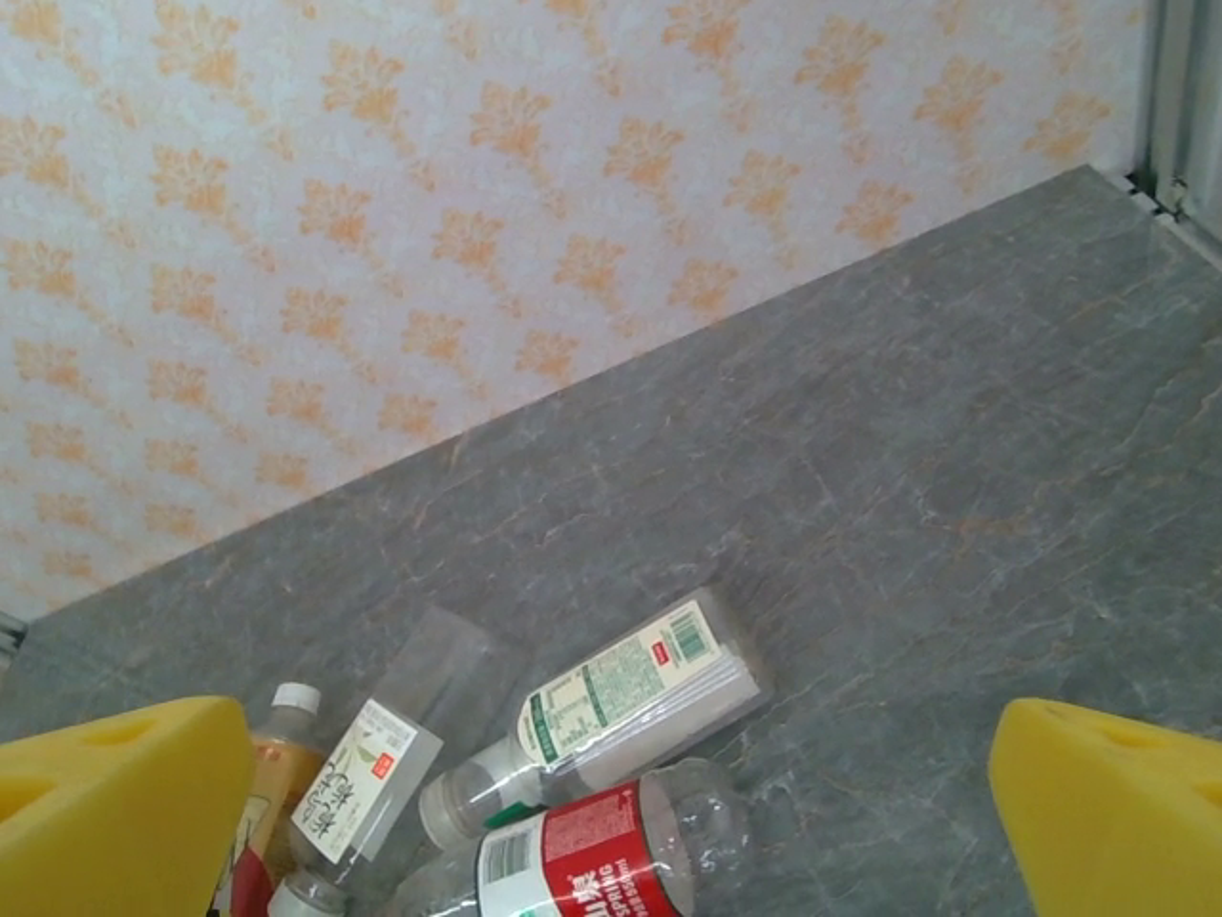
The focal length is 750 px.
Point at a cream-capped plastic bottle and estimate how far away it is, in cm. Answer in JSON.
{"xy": [676, 679], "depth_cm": 37.4}
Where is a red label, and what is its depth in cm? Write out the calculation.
Position in the image: (600, 874)
Opposite edges: (549, 885), (647, 852)
Apparent size = √((647 − 549)² + (885 − 852)²) = 103 px
Physical size ≈ 5.0 cm
Distance from the camera = focal length × physical size / apparent size = 750 × 5.0 / 103 = 36.4 cm
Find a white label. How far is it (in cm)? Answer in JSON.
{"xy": [333, 810], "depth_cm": 43.1}
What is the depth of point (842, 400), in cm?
52.1
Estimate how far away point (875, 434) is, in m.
0.492
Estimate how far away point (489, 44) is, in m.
0.465
